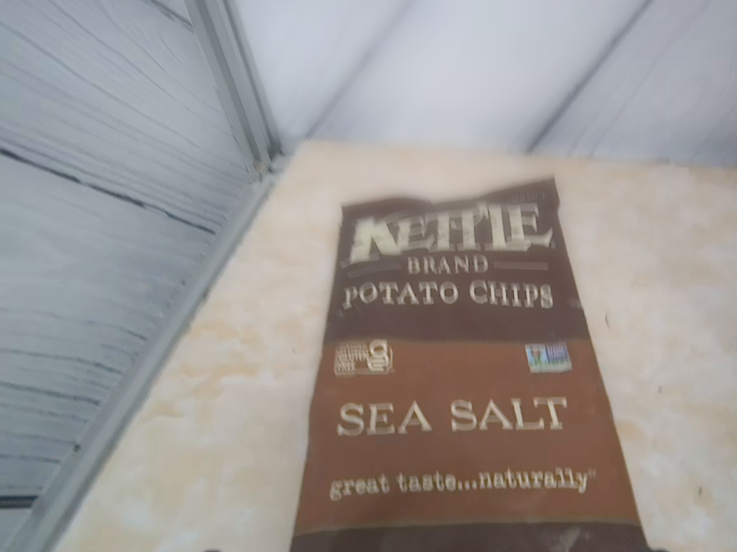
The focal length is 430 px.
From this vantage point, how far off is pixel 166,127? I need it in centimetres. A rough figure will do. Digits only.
37
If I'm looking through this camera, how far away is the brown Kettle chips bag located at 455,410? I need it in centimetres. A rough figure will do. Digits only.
21
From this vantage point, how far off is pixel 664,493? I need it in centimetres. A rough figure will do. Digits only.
18
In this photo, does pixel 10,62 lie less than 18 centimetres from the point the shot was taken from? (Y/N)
N
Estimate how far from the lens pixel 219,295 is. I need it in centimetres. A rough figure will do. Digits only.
30
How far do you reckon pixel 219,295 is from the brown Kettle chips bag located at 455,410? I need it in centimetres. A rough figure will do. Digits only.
18
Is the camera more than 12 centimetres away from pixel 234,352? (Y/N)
Y
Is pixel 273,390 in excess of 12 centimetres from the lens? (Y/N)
Y
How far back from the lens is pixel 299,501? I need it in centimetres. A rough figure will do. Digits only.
19
